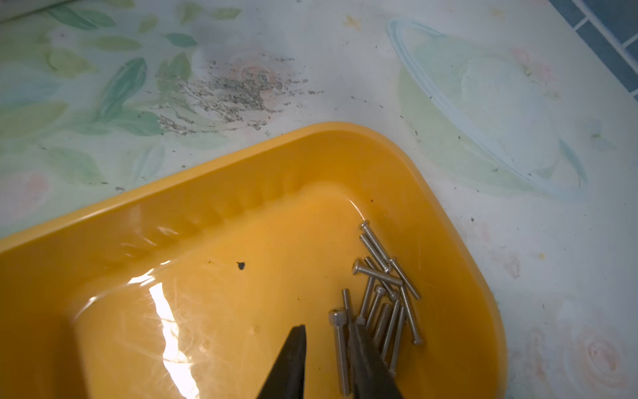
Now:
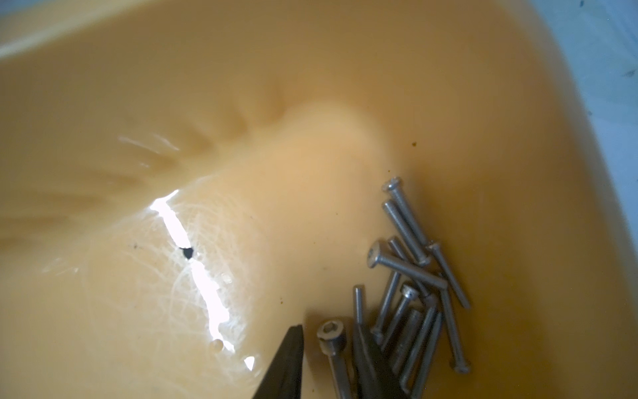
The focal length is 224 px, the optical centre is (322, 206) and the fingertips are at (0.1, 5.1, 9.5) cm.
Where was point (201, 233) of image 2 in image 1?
[250, 254]
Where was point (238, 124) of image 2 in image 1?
[277, 192]
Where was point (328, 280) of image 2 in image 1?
[327, 284]
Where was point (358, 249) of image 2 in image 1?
[345, 264]
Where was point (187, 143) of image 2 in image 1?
[251, 201]
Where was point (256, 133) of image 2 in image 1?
[286, 196]
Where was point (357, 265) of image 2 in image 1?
[345, 274]
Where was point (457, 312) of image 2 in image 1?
[412, 301]
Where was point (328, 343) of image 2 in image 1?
[334, 319]
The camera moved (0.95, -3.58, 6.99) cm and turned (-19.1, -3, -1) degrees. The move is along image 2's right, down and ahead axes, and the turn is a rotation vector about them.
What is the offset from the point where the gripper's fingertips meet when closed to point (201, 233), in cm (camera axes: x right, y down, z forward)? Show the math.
Match in image 1: (250, 254)
Lens distortion: small
Corrected for the turn = (250, 254) rotated by (19.1, 3, 1) degrees = (264, 177)
Parallax in x = 264 - 201 = 63 px
Pixels from centre = 264 - 322 = -58 px
Depth = (focal length × move right - pixels from centre × move ahead) / parallax = (224 × 0.95 - (-58) × 6.99) / 63 = (212.8 - (-405.42)) / 63 = 618.22 / 63 = 9.8 cm
Right of the camera = (x - centre x) × depth / focal length = (201 - 322) × 9.8 / 224 = -5.3 cm
Down from the camera = (y - centre y) × depth / focal length = (233 - 206) × 9.8 / 224 = 1.2 cm
Offset = (right, down, depth) - fingertips = (-5.3, 1.2, 9.8) - (0.1, 5.1, 9.5) = (-5.4, -3.9, 0.3) cm
Between the fingers? no
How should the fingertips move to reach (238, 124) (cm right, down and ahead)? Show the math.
Match in image 1: (277, 192)
Lens distortion: small
Corrected for the turn = (277, 192) rotated by (19.1, 3, 1) degrees = (287, 112)
Parallax in x = 287 - 238 = 49 px
Pixels from centre = 287 - 322 = -35 px
Depth = (focal length × move right - pixels from centre × move ahead) / parallax = (224 × 0.95 - (-35) × 6.99) / 49 = (212.8 - (-244.65)) / 49 = 457.45 / 49 = 9.3 cm
Right of the camera ≈ -3.5 cm
Down from the camera ≈ -3.2 cm
Offset = (right, down, depth) - fingertips = (-3.5, -3.2, 9.3) - (0.1, 5.1, 9.5) = (-3.6, -8.3, -0.2) cm
Between the fingers? no
